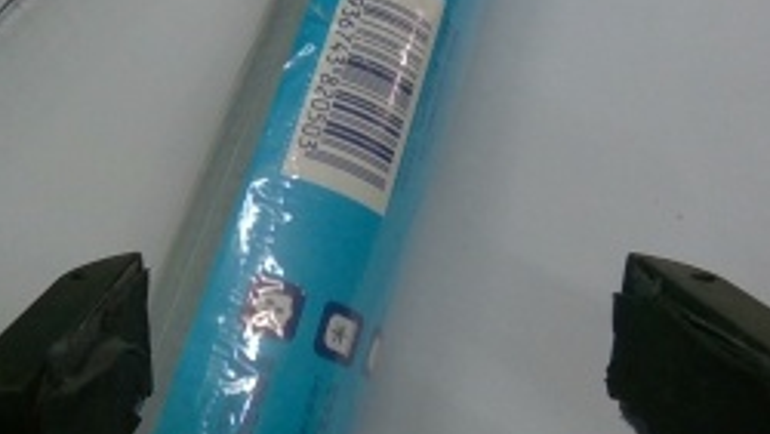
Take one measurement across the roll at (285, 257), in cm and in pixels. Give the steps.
Actual size ≈ 3.6 cm
Endpoints: (222, 236), (380, 289)
Size in the image = √((380 − 222)² + (289 − 236)²) = 167 px
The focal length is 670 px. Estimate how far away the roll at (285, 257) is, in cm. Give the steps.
Distance from the camera = focal length × actual size / size in the image = 670 × 3.6 / 167 = 14.4 cm
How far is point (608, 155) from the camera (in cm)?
19.6
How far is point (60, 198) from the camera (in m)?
0.222
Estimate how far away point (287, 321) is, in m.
0.136
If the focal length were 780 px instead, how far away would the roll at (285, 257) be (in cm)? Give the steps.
Distance from the camera = focal length × actual size / size in the image = 780 × 3.6 / 167 = 16.8 cm
